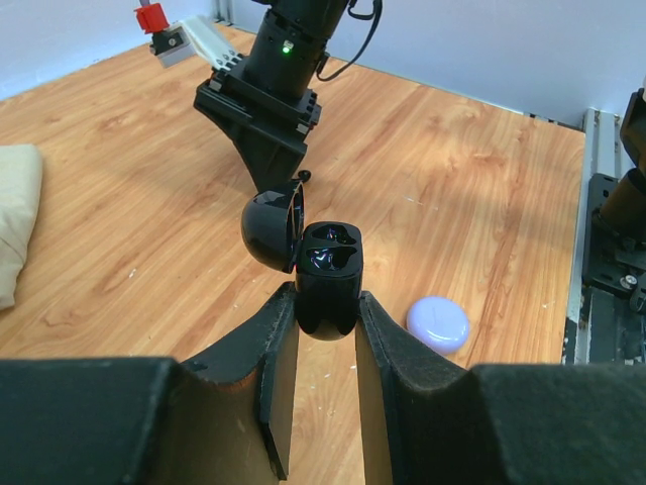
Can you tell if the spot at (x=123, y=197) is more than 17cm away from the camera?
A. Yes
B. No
A
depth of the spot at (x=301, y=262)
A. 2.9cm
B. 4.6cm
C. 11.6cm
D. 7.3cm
C
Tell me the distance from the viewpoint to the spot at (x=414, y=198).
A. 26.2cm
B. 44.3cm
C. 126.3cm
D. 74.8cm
B
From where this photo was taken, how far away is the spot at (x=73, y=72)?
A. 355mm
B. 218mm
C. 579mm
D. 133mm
C
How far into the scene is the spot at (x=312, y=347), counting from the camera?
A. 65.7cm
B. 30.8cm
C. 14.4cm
B
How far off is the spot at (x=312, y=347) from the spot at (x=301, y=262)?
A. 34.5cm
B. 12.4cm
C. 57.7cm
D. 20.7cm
D
